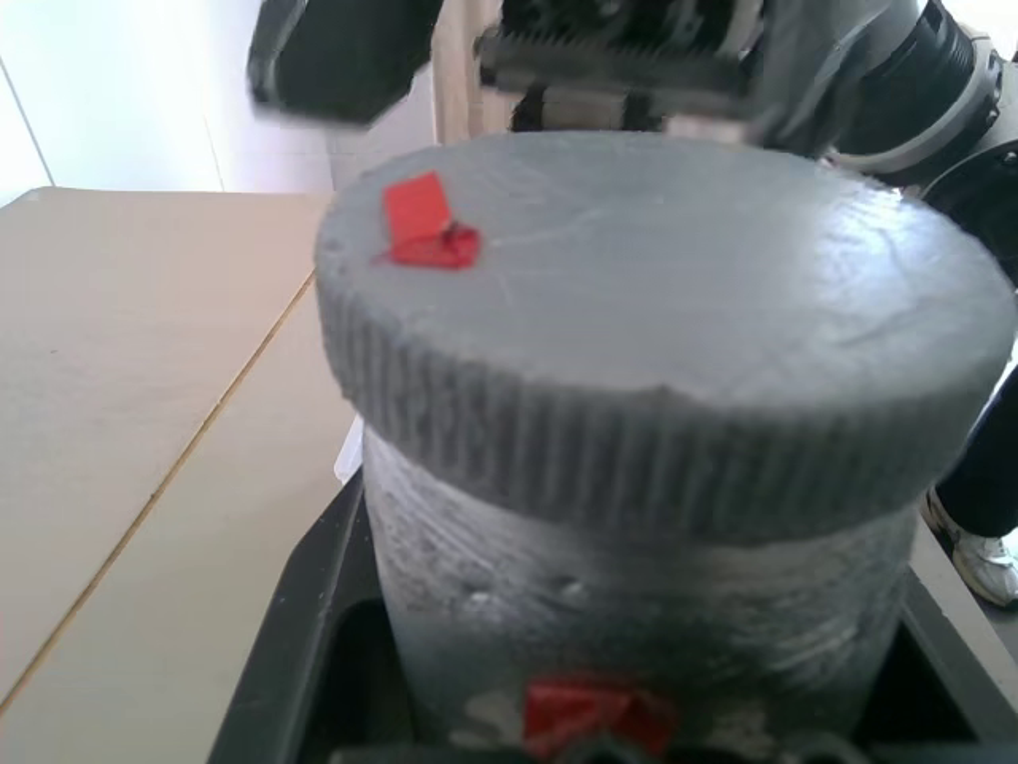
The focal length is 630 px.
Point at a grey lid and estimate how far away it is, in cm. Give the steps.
Position in the image: (737, 346)
Endpoints: (320, 296), (999, 373)
Apparent size = √((999 - 320)² + (373 - 296)²) = 683 px
Real size ≈ 5.8 cm
Distance from the camera = focal length · real size / apparent size = 630 · 5.8 / 683 = 5.3 cm
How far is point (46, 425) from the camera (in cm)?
36.3
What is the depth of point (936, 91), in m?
0.228
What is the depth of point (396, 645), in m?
0.063
